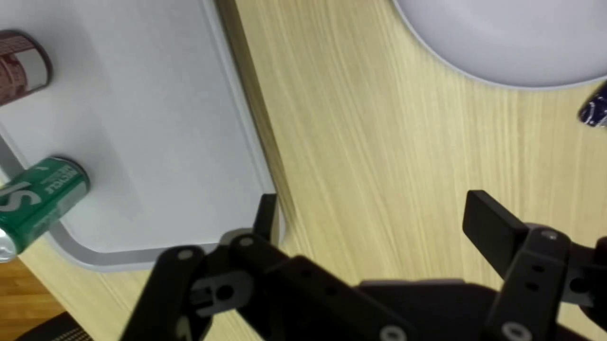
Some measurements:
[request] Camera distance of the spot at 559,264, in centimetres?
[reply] about 9.1 centimetres
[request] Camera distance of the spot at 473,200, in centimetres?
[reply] about 15.0 centimetres
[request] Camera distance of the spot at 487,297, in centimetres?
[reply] about 8.8 centimetres
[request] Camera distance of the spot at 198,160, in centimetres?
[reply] about 36.2 centimetres
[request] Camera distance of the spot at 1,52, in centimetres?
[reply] about 28.3 centimetres
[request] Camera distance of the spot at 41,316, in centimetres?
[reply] about 184.9 centimetres
